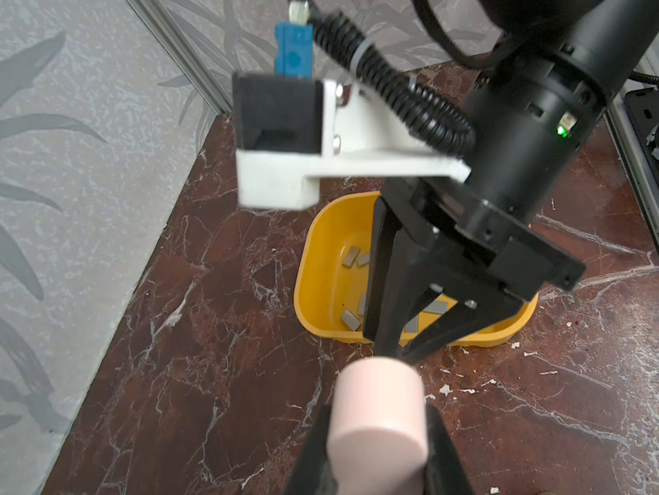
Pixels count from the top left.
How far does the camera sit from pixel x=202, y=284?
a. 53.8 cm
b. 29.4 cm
a.
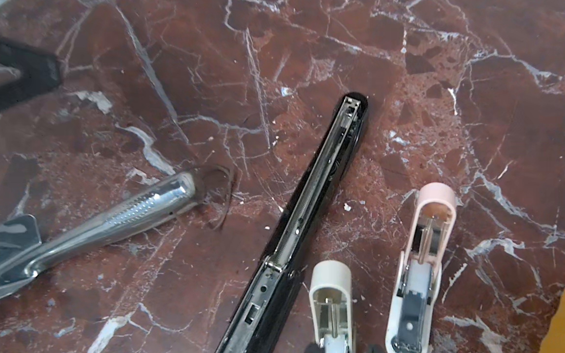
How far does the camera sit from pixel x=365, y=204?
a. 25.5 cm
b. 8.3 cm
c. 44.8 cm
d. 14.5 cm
a.
